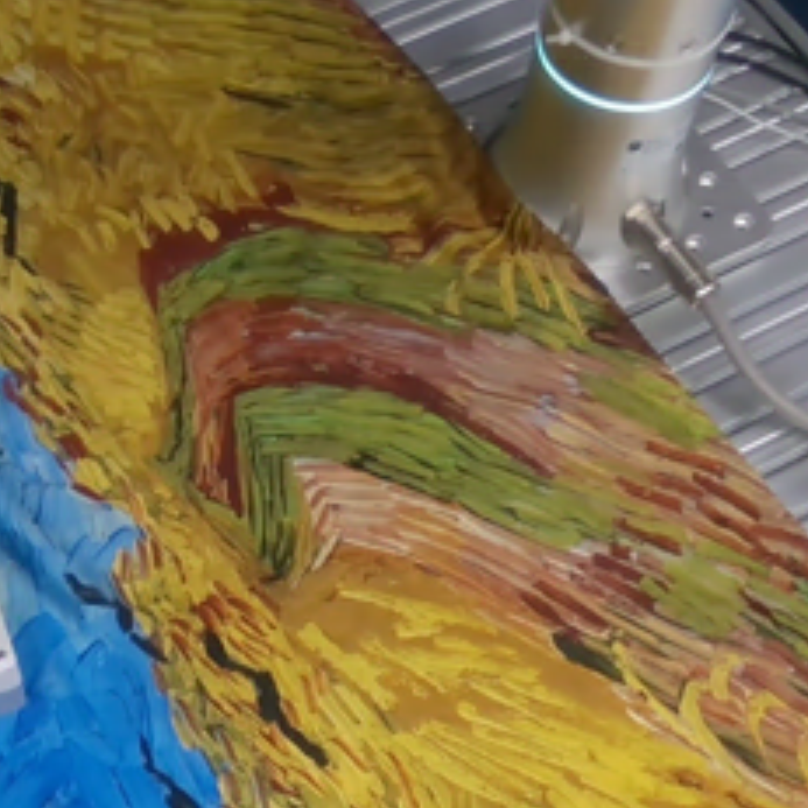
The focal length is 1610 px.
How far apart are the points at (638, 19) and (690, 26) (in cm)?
3.5
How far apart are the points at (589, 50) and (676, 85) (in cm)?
6.6
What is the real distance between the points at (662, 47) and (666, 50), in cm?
0.5
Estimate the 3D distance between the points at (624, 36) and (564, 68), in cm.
6.2
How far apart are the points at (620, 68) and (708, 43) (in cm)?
5.8
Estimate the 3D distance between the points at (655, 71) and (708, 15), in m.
0.050
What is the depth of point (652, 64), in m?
1.064
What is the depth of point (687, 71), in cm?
107.7
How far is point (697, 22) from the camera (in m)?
1.036
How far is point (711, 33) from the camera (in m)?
1.054
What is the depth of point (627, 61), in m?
1.065
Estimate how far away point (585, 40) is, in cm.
107.1
